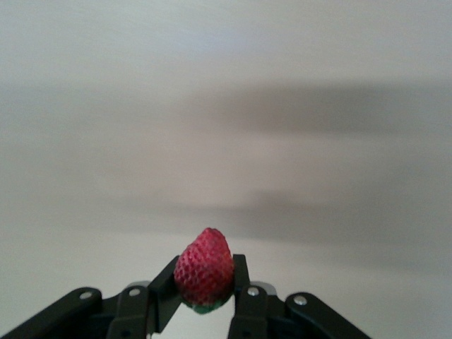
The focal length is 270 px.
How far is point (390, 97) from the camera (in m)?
0.173
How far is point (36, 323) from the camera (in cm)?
9.0
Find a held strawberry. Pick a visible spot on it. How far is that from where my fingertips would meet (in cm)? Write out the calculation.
Where the fingertips would meet: at (209, 270), depth ≈ 16.4 cm
Held strawberry: at (204, 267), depth ≈ 12.3 cm
Ahead = object depth − fingertip depth = 12.3 − 16.4 = -4.1 cm
Right of the fingertips ≈ 0.0 cm
Down from the fingertips ≈ -1.6 cm
Straight-line distance = √(ahead² + right² + down²) = √((-4.1)² + 0.0² + (-1.6)²) = 4.4 cm
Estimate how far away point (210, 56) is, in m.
0.174
